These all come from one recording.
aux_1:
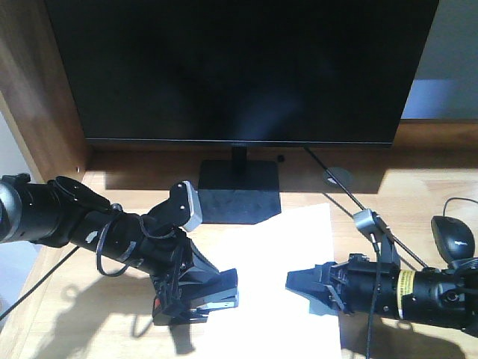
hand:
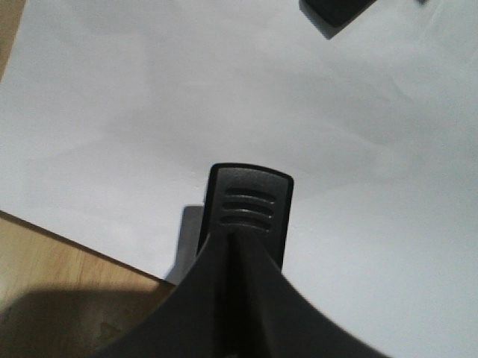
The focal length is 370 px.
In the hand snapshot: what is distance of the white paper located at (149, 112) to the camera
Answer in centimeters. 20.0
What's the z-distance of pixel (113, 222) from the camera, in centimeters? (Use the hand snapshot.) 18.6
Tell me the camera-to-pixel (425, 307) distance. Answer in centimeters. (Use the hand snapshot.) 19.0
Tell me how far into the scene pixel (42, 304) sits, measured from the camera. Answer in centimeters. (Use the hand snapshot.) 17.5
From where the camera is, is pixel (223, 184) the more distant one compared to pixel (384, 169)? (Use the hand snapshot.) Nope
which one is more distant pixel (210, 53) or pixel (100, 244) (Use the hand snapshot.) pixel (210, 53)
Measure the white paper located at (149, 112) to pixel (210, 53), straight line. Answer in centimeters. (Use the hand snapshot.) 5.0
